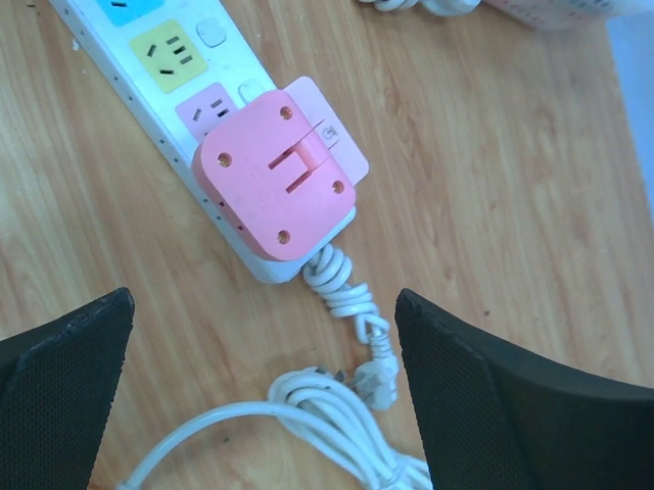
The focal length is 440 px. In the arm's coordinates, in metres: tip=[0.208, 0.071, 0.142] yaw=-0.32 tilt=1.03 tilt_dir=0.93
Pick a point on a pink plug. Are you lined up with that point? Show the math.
Pink plug: pixel (270, 174)
Going straight down, the gripper lands at: (168, 291)
Error right in the picture ≈ 0.016 m
Error up in the picture ≈ 0.051 m
Picture right, in the arm's axes = (cos(yaw), sin(yaw)) = (cos(-0.32), sin(-0.32)) = (0.949, -0.315)
Picture up, in the arm's axes = (-sin(yaw), cos(yaw)) = (0.315, 0.949)
Move = error right · picture right + error up · picture up = 0.016 · (0.949, -0.315) + 0.051 · (0.315, 0.949) = (0.031, 0.043) m
Goal = tip + move = (0.208, 0.071) + (0.031, 0.043) = (0.239, 0.114) m
Distance to move = √(0.031² + 0.043²) = 0.053 m
Lined up (within 0.02 m)? 0.053 ≥ 0.02, so no
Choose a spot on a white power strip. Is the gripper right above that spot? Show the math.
White power strip: pixel (110, 26)
Going straight down, the gripper lands at: (168, 291)
Error right in the picture ≈ -0.041 m
Error up in the picture ≈ 0.141 m
Picture right, in the arm's axes = (cos(yaw), sin(yaw)) = (cos(-0.32), sin(-0.32)) = (0.949, -0.315)
Picture up, in the arm's axes = (-sin(yaw), cos(yaw)) = (0.315, 0.949)
Move = error right · picture right + error up · picture up = -0.041 · (0.949, -0.315) + 0.141 · (0.315, 0.949) = (0.006, 0.147) m
Goal = tip + move = (0.208, 0.071) + (0.006, 0.147) = (0.214, 0.218) m
Distance to move = √(0.006² + 0.147²) = 0.147 m
Lined up (within 0.02 m)? 0.147 ≥ 0.02, so no
